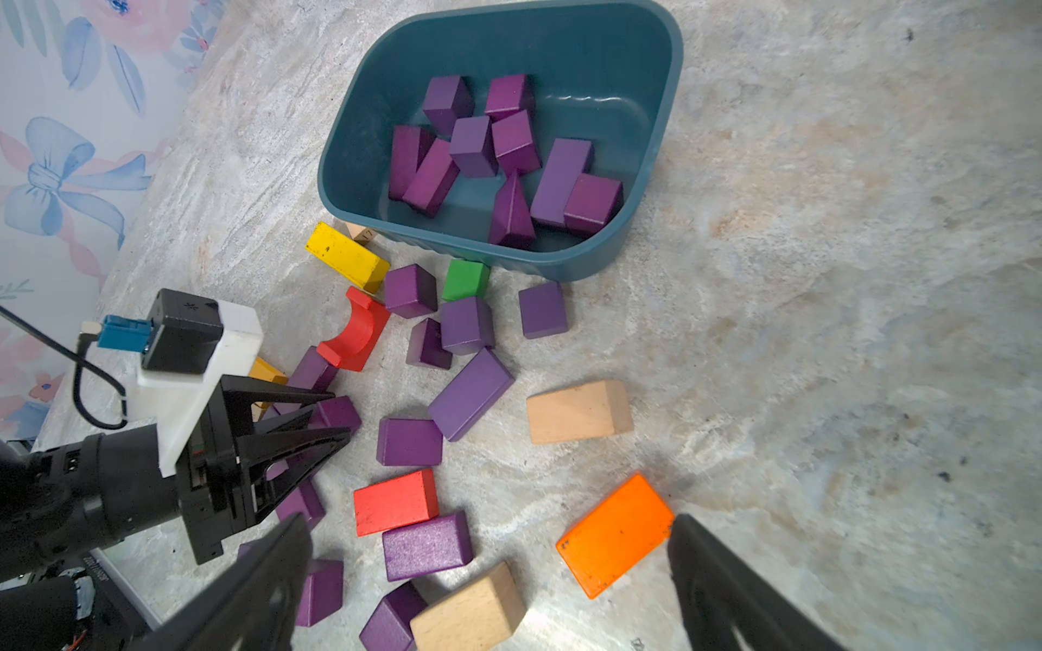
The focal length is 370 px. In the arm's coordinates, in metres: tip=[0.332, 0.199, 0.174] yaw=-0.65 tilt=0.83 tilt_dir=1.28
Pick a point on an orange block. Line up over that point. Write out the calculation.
Orange block: at (615, 534)
Where the gripper would land: (585, 483)
Error right in the image ≈ 0.019 m
Error up in the image ≈ -0.021 m
Image right, in the arm's axes = (cos(yaw), sin(yaw)) = (cos(-0.65), sin(-0.65)) = (0.796, -0.605)
Image up, in the arm's axes = (-sin(yaw), cos(yaw)) = (0.605, 0.796)
Move = error right * image right + error up * image up = 0.019 * (0.796, -0.605) + (-0.021) * (0.605, 0.796) = (0.002, -0.028) m
Target = tip + move = (0.332, 0.199) + (0.002, -0.028) = (0.334, 0.171) m
Length of the move = sqrt(0.002^2 + (-0.028)^2) = 0.028 m
Lined up to begin with (within 0.02 m)? 0.028 >= 0.02, so no
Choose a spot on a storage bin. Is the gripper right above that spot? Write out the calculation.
Storage bin: at (360, 141)
Where the gripper would land: (585, 483)
Error right in the image ≈ -0.158 m
Error up in the image ≈ 0.242 m
Image right, in the arm's axes = (cos(yaw), sin(yaw)) = (cos(-0.65), sin(-0.65)) = (0.796, -0.605)
Image up, in the arm's axes = (-sin(yaw), cos(yaw)) = (0.605, 0.796)
Move = error right * image right + error up * image up = -0.158 * (0.796, -0.605) + 0.242 * (0.605, 0.796) = (0.021, 0.288) m
Target = tip + move = (0.332, 0.199) + (0.021, 0.288) = (0.353, 0.487) m
Length of the move = sqrt(0.021^2 + 0.288^2) = 0.289 m
Lined up (within 0.02 m)? 0.289 >= 0.02, so no
